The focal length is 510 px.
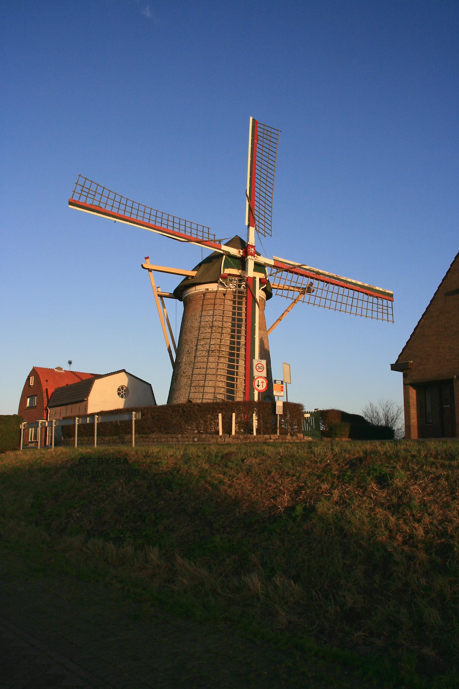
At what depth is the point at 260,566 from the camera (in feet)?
23.3

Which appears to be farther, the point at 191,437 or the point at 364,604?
the point at 191,437

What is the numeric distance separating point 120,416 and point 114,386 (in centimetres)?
1009

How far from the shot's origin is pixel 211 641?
5.52m

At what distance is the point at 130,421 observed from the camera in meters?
24.4

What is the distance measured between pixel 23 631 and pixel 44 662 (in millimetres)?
1101

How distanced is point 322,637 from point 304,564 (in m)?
1.36

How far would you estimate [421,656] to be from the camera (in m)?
4.83

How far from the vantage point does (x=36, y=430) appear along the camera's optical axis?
131 ft

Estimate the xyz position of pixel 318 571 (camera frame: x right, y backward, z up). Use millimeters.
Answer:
(1143, -6594, -2909)

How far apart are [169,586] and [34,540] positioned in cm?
480

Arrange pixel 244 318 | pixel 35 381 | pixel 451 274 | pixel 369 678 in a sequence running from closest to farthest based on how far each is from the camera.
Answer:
pixel 369 678
pixel 451 274
pixel 244 318
pixel 35 381

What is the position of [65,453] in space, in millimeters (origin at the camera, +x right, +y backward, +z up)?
(-6003, -18766, -3968)

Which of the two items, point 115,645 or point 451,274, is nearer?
point 115,645

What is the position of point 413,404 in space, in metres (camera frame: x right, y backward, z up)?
(6.94, -19.41, -2.28)

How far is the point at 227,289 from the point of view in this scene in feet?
84.6

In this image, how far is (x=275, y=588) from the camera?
6.55 metres

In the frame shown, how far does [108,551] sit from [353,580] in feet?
15.1

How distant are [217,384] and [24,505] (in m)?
12.4

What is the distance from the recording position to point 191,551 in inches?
323

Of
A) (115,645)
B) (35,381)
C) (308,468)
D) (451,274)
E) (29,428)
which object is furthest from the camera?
(35,381)

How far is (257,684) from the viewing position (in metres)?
4.54

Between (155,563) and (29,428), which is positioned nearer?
(155,563)
